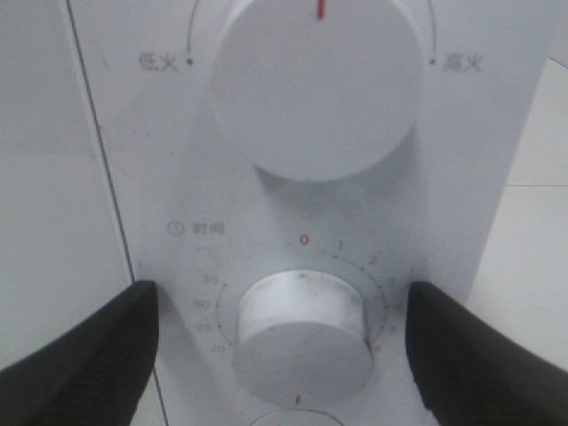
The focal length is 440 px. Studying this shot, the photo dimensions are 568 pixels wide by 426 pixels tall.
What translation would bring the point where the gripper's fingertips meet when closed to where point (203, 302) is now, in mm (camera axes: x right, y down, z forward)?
(-23, -1, 6)

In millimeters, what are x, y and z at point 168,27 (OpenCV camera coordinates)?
(-22, -33, 86)

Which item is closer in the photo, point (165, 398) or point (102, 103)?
point (102, 103)

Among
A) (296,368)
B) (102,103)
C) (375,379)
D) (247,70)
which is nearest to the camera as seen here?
(247,70)

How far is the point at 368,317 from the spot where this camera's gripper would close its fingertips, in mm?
26

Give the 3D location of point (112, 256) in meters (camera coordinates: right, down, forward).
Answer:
(-0.045, 0.016, 0.118)

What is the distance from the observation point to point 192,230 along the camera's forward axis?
0.369ft

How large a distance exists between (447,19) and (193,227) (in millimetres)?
73

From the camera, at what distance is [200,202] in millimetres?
108

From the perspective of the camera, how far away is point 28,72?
92mm

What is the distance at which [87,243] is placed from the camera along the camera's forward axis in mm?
115

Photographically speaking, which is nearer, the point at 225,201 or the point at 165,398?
the point at 225,201

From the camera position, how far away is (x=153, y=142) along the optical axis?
0.327 ft

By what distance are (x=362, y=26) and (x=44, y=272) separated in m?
0.10

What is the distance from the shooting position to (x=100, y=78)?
0.302 feet

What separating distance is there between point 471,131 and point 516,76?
0.01 meters

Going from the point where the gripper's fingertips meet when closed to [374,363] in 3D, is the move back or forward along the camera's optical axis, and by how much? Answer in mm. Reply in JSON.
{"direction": "forward", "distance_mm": 19}

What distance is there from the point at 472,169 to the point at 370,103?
4.0 cm

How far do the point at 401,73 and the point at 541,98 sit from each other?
635 mm

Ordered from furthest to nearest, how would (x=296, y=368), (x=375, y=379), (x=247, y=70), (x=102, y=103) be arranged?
(x=375, y=379) → (x=296, y=368) → (x=102, y=103) → (x=247, y=70)

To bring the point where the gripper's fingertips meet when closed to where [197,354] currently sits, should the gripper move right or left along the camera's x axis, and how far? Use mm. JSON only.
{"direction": "left", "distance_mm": 27}

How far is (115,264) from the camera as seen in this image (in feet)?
0.39

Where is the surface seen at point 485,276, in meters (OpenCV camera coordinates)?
(0.138, 0.055, 0.306)

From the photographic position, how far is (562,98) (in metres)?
0.60

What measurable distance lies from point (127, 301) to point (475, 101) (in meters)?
0.09

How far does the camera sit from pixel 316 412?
154mm

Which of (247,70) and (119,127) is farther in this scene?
(119,127)
